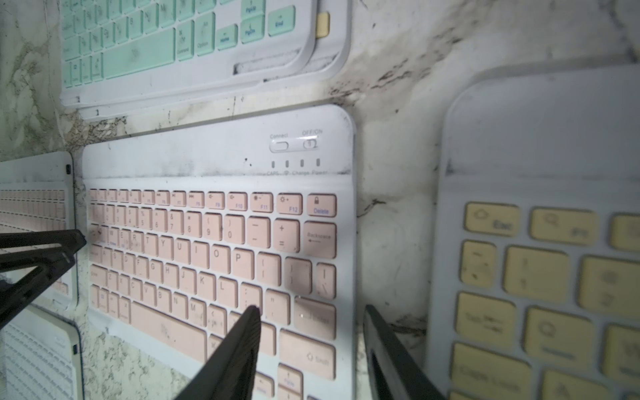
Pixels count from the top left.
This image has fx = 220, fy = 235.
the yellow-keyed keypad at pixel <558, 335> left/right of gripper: Right.
